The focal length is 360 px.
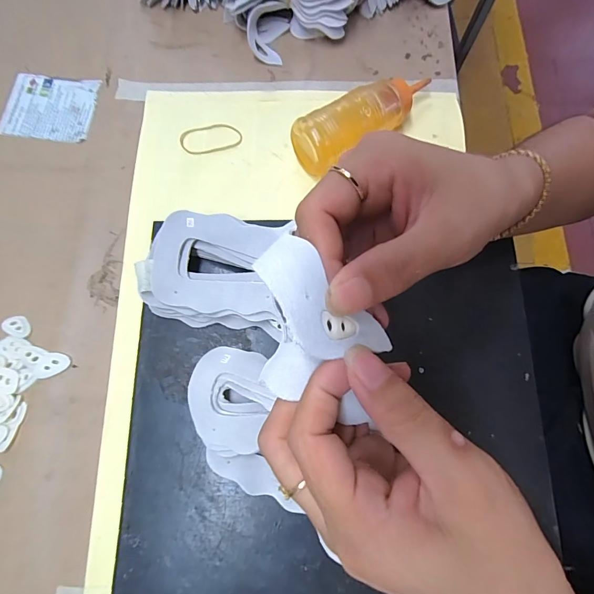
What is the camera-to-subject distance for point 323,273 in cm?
13.8

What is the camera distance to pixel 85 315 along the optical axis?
310 mm

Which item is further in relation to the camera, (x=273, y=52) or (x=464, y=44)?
(x=464, y=44)

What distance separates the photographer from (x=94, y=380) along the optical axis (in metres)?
0.297

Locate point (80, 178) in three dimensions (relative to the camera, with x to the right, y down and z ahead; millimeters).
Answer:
(-204, -111, 340)

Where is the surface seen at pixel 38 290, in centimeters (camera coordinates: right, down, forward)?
(-22.6, -0.6, 31.5)

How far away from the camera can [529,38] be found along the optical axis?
1.297 meters

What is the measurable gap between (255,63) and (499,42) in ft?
4.461

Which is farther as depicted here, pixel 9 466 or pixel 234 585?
pixel 9 466

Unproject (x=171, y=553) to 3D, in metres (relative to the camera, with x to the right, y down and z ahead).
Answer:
(-0.086, 0.175, 0.246)

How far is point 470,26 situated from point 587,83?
0.608m

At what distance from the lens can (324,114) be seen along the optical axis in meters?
0.306

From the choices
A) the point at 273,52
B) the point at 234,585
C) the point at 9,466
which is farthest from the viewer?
the point at 273,52

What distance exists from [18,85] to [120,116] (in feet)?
0.372

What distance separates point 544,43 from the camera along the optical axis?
130.4 cm

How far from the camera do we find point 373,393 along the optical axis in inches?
5.22

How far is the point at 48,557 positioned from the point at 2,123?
0.388 m

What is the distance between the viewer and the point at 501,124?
3.990ft

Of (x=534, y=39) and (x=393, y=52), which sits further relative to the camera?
(x=534, y=39)

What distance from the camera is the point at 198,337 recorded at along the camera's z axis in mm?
284

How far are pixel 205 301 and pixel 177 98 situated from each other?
233 millimetres

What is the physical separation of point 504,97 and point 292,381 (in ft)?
4.950

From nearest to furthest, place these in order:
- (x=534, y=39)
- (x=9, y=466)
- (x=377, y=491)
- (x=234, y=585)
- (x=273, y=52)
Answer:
(x=377, y=491)
(x=234, y=585)
(x=9, y=466)
(x=273, y=52)
(x=534, y=39)
